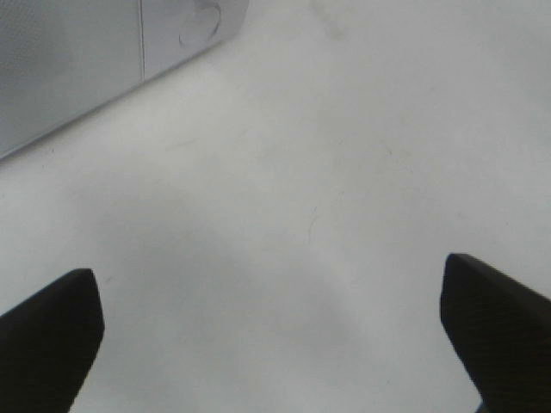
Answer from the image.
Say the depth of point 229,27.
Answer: approximately 13 in
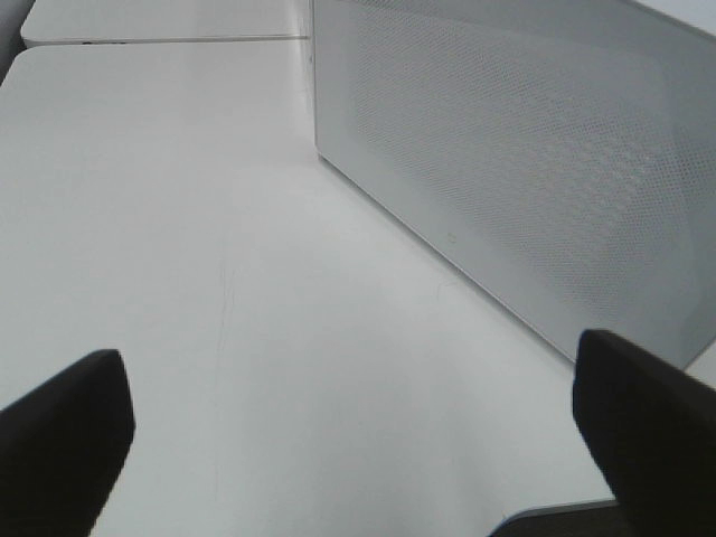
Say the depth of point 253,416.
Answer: approximately 15 in
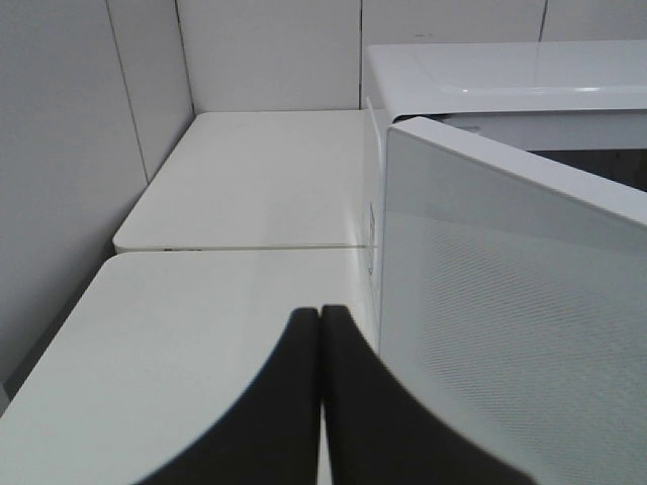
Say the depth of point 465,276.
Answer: approximately 13 in
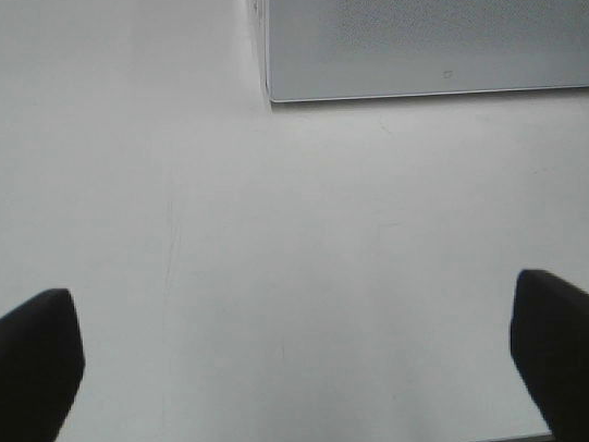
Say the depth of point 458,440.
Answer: approximately 14 in
